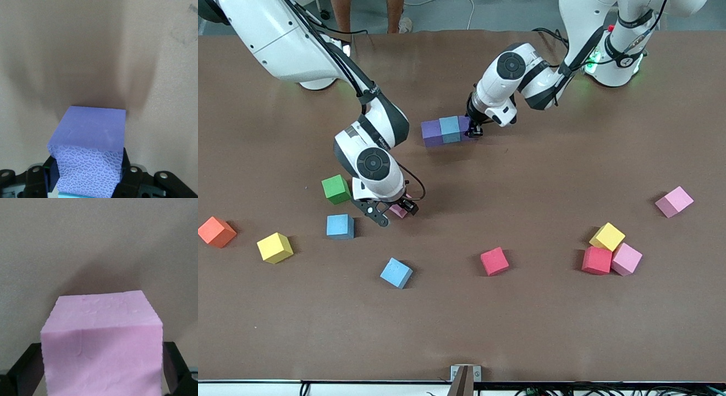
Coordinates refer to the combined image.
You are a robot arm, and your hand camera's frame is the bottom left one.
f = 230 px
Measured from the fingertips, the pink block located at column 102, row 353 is 5 centimetres away.
